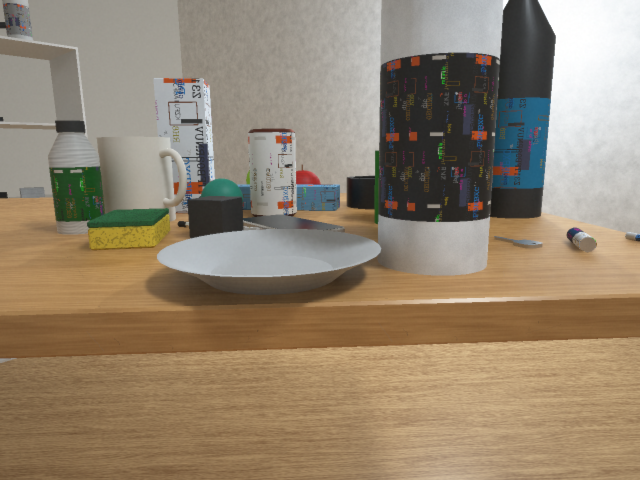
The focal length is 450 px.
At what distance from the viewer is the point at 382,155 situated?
34.6 cm

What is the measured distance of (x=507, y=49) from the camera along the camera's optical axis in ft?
1.851

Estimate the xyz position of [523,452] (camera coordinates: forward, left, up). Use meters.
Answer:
(1.217, -0.556, -0.580)

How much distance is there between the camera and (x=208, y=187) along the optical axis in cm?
58.8

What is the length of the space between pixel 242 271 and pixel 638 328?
26.8 cm

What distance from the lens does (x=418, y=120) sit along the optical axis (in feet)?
1.028

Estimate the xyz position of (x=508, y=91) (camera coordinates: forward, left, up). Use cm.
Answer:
(57.1, -24.2, 19.0)

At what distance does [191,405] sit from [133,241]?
1188mm

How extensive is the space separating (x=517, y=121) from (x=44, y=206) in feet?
2.583

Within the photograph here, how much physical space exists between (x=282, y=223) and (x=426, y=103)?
25.8 cm

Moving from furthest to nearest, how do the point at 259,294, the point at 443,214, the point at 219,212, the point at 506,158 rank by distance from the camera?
the point at 506,158 > the point at 219,212 > the point at 443,214 > the point at 259,294

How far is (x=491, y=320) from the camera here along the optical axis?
28.0 centimetres

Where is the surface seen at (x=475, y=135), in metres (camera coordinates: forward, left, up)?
(0.313, -0.109, 0.073)

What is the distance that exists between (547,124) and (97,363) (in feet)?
5.856

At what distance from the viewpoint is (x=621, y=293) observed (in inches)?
11.19

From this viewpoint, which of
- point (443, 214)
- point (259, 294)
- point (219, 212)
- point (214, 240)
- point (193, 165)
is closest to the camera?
point (259, 294)

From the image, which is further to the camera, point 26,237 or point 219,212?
point 26,237

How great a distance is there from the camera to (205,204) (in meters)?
0.469

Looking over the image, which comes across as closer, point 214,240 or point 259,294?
point 259,294

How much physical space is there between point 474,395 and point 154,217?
1372 mm

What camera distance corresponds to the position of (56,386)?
5.222 ft

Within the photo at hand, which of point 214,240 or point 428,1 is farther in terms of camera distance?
point 214,240

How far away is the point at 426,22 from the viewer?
0.983 feet
